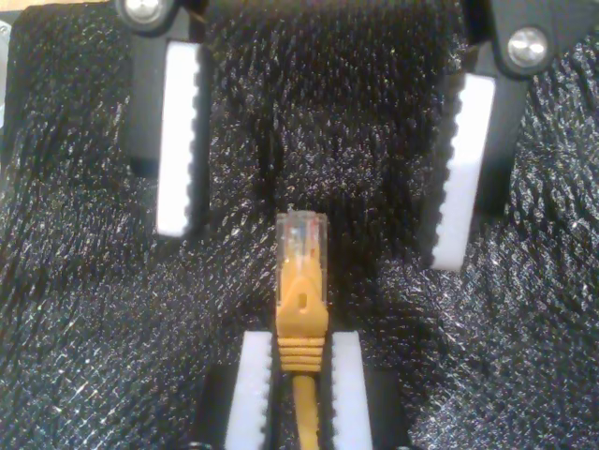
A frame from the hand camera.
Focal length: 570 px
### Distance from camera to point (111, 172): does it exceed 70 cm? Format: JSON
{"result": false}

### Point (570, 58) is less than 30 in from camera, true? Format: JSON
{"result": true}

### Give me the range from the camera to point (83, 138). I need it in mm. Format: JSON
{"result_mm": 408}

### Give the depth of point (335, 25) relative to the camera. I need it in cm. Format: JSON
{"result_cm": 40.1}

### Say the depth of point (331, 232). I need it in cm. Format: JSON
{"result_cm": 37.7}

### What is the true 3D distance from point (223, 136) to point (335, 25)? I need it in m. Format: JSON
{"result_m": 0.110}

